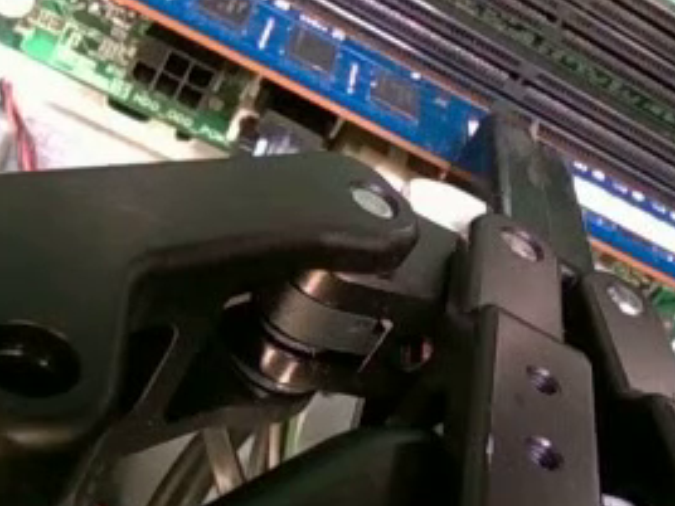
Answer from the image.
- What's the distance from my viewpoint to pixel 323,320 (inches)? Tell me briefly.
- Measured from the camera, pixel 323,320 is 4.2 in away.
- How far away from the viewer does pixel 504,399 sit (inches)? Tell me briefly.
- The distance from the camera to pixel 504,399 is 3.5 in.
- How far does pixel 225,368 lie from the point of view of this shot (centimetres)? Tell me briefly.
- Pixel 225,368 lies at roughly 10.7 cm from the camera.
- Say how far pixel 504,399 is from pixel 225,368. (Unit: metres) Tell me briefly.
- The distance separating pixel 504,399 and pixel 225,368 is roughly 0.032 m.
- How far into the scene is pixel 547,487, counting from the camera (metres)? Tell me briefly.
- Pixel 547,487 sits 0.080 m from the camera.
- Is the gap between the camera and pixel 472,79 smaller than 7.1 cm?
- No.
